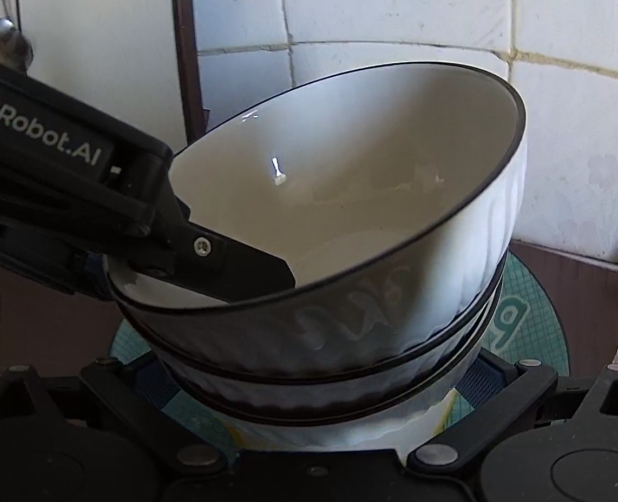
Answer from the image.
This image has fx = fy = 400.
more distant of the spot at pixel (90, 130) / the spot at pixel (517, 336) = spot at pixel (517, 336)
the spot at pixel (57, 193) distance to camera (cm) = 8.1
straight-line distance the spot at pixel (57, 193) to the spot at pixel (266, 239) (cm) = 8.9
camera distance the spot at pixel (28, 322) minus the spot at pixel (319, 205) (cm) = 9.1
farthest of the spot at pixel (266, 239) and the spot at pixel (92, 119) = spot at pixel (266, 239)
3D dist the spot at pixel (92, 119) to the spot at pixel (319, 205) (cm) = 9.8
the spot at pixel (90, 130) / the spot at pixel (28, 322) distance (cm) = 24.9
